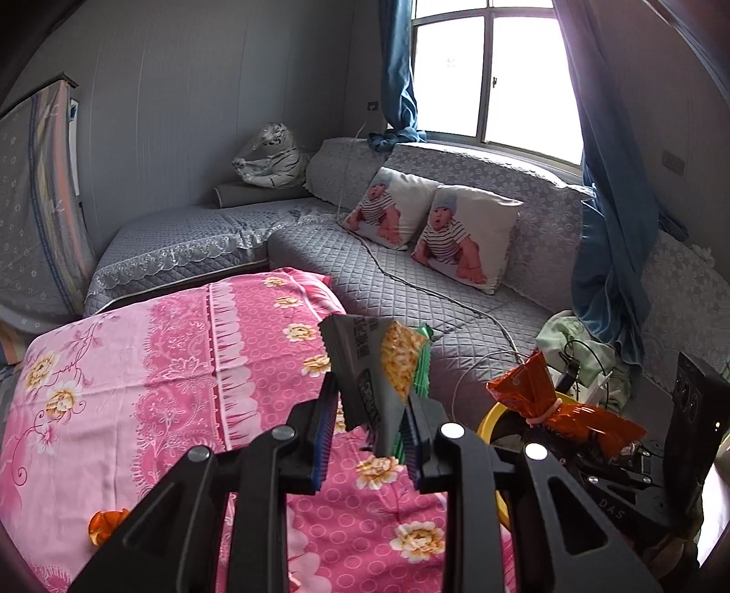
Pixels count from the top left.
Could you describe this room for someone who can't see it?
It's a room with grey walls, a grey quilted corner sofa and a bright window framed by blue curtains. Two cushions printed with a picture of a baby lean against the sofa back, and a pink flowered cloth covers a surface in front. Black gripper jaws reach in from the bottom, with a yellow-rimmed container holding orange packets to the right.

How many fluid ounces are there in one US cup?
8 fluid ounces

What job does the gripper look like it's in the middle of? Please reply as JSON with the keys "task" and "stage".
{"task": "picking up and moving a snack packet", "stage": "holding the packet"}

Ranking the pink flowered cloth seen at [183, 365] and pixel [196, 454] by distance from the camera, which comes out farther?
The pink flowered cloth seen at [183, 365]

Which of pixel [400, 503] and pixel [305, 211] is the camera farther from?
Pixel [305, 211]

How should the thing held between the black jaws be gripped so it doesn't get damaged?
Gently, without crushing it

